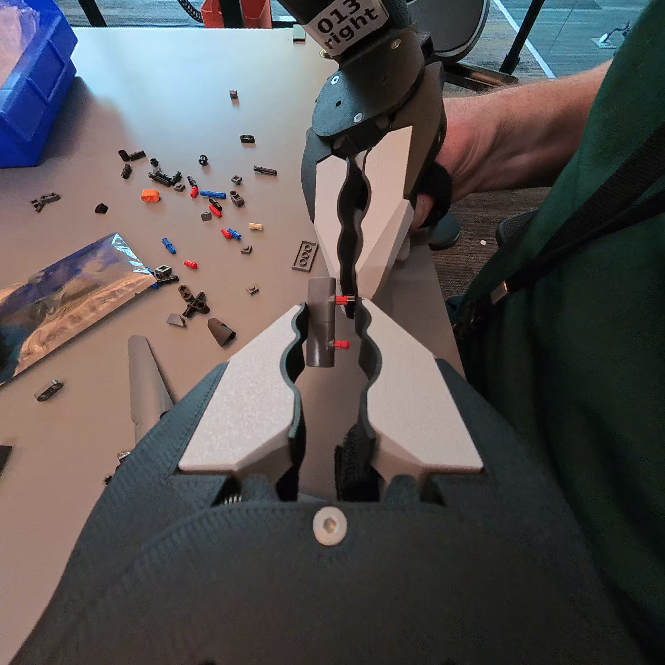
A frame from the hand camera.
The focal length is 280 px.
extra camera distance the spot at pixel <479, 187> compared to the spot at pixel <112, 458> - 5.8 centimeters
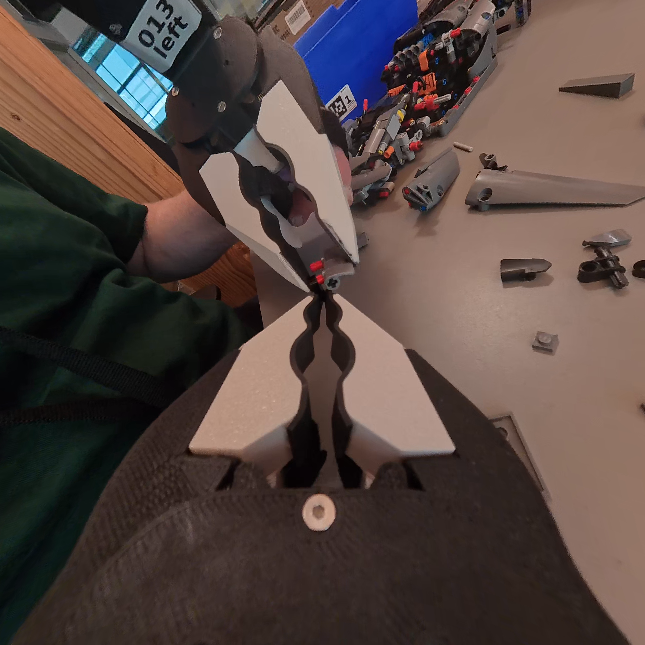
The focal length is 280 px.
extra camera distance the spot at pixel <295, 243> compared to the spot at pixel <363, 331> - 9.2 centimeters
